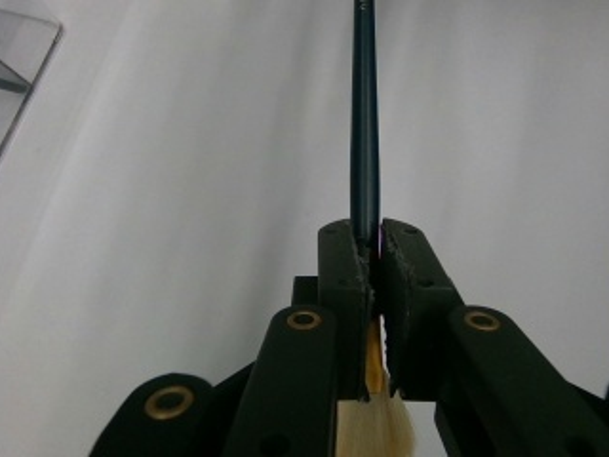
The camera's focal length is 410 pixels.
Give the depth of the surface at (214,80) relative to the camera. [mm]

Approx. 227 mm.

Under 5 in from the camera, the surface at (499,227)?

No.

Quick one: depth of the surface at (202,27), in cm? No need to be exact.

Approx. 24 cm.

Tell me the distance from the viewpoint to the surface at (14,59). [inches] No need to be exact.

Approx. 10 in.

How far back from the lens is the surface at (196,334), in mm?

Approx. 197 mm.

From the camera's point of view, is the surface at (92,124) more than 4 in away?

Yes.

